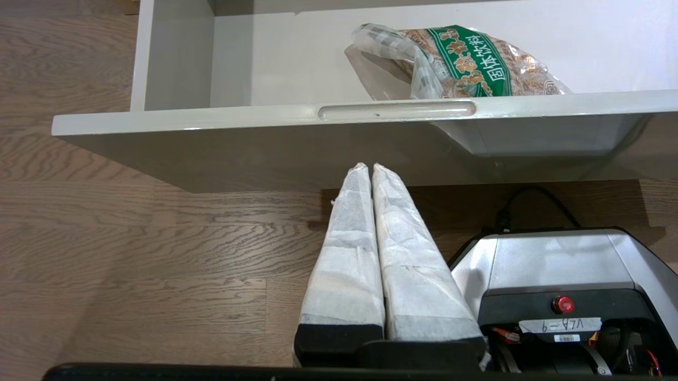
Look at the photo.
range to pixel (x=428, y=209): 86 cm.
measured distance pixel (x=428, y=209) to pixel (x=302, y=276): 35 cm.
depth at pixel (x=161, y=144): 30 cm.
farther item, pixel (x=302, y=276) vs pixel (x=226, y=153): Pixel (x=302, y=276).
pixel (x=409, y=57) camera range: 41 cm.
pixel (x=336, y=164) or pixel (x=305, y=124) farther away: Pixel (x=336, y=164).
